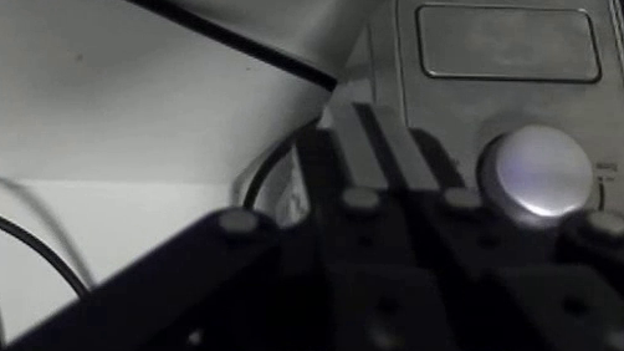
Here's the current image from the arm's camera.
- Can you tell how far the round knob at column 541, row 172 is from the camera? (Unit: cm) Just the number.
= 25
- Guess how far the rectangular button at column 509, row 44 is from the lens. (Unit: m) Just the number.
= 0.28
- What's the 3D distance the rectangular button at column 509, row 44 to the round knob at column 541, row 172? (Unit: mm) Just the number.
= 49
